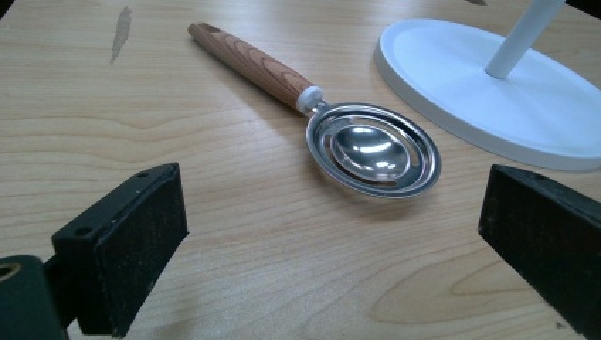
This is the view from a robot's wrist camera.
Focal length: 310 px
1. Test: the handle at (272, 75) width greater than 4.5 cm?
no
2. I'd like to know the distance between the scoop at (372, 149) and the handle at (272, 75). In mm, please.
75 mm
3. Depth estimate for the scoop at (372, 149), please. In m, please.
0.165 m
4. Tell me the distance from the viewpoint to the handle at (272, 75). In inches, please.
7.3 in
